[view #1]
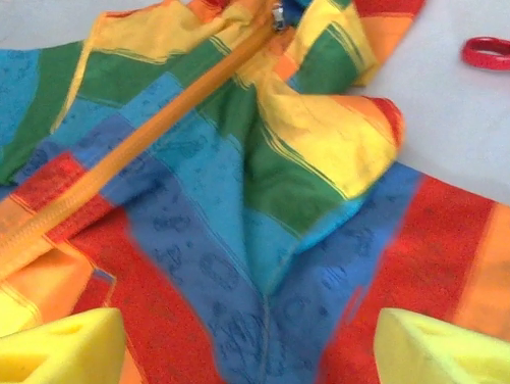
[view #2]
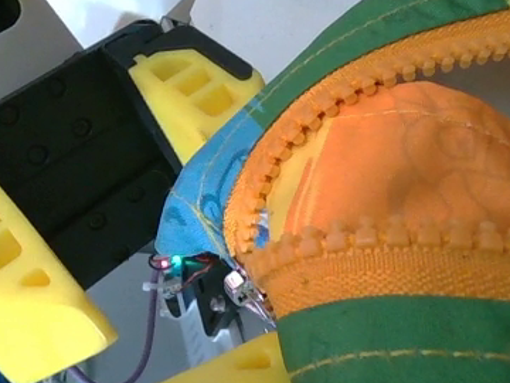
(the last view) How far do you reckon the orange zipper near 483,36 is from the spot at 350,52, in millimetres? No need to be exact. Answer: About 22 millimetres apart.
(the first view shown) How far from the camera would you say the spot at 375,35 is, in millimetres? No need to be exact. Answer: Approximately 371 millimetres.
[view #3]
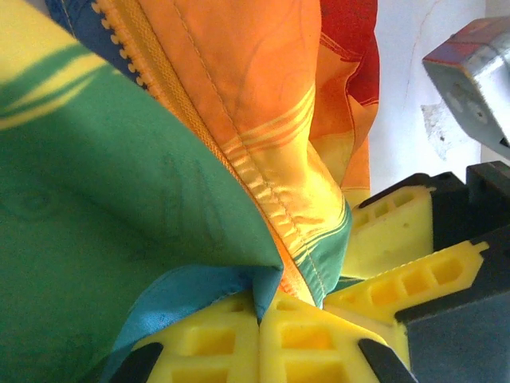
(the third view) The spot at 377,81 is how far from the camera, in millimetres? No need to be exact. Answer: Depth: 177 millimetres.
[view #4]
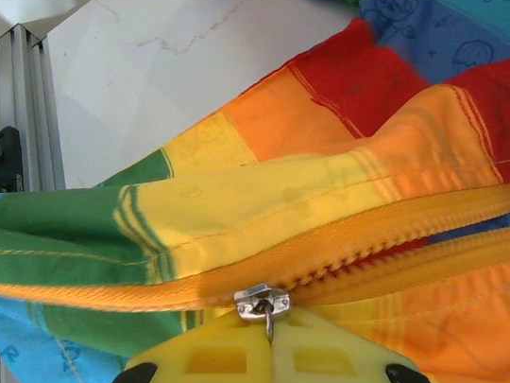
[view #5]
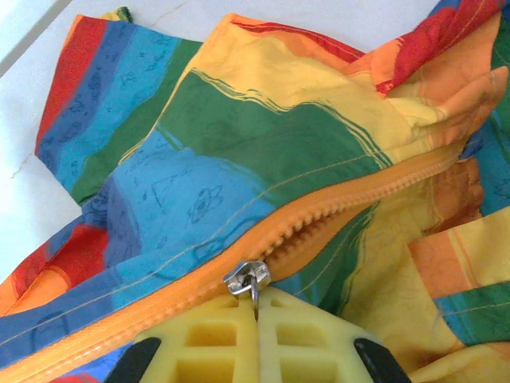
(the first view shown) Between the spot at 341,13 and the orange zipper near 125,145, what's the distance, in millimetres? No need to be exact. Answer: Estimated: 206 millimetres.
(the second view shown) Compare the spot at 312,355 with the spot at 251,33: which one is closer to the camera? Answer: The closer one is the spot at 312,355.
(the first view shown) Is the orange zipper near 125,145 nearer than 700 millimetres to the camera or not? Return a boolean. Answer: true
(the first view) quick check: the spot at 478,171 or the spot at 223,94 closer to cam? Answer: The spot at 478,171 is closer.
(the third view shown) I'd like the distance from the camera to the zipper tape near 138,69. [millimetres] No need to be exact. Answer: Its depth is about 70 millimetres.
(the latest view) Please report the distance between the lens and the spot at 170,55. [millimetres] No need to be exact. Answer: Its depth is about 323 millimetres.
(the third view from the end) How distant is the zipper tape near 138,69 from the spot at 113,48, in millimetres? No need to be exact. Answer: About 7 millimetres apart.
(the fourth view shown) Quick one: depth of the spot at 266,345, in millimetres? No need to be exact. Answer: Roughly 70 millimetres from the viewpoint.
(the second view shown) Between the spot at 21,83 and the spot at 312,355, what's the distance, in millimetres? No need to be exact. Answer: ~147 millimetres
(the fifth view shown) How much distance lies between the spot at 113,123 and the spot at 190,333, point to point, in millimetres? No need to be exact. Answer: Estimated: 309 millimetres.
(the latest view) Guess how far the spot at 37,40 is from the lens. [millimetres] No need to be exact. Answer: 463 millimetres or so.
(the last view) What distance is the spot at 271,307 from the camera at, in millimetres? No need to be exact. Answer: 77 millimetres, roughly.
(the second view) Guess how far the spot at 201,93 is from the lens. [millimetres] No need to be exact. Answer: Roughly 156 millimetres from the viewpoint.
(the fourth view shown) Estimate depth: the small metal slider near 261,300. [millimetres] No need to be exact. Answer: Depth: 82 millimetres.
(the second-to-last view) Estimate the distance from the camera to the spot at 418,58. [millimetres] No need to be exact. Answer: I'd estimate 222 millimetres.
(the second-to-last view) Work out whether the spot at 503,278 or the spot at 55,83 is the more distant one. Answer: The spot at 55,83 is further.
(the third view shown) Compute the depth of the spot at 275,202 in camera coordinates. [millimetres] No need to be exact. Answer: Looks like 86 millimetres.
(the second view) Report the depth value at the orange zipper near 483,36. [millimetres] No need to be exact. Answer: The camera is 89 millimetres from the orange zipper near 483,36.
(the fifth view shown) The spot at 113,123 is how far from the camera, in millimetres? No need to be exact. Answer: Depth: 328 millimetres.
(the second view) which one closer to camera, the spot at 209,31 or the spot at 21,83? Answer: That's the spot at 21,83.
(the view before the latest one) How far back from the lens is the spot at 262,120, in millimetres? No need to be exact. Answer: Around 258 millimetres.
